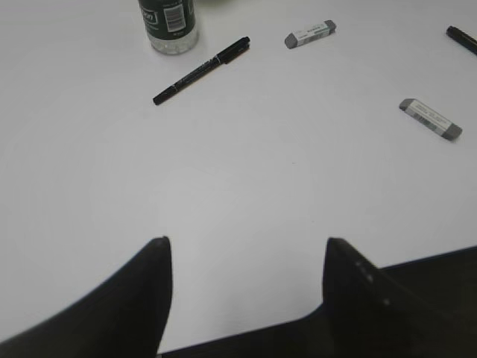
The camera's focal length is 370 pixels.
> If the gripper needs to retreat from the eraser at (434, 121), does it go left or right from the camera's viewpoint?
left
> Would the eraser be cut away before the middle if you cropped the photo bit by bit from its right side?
yes
